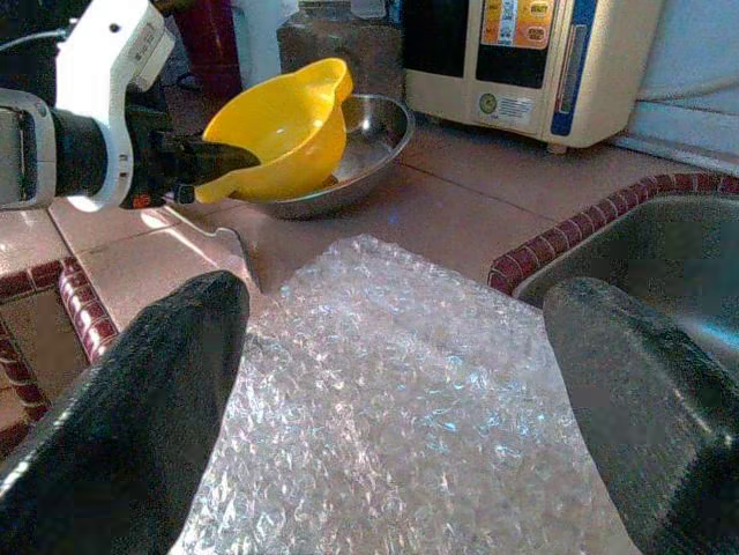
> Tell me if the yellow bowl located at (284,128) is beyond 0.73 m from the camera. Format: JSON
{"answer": false}
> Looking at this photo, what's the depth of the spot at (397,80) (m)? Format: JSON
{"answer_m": 0.514}
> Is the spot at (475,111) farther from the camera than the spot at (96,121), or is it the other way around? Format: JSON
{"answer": "spot at (475,111)"}
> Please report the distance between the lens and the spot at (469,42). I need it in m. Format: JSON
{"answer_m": 0.453}
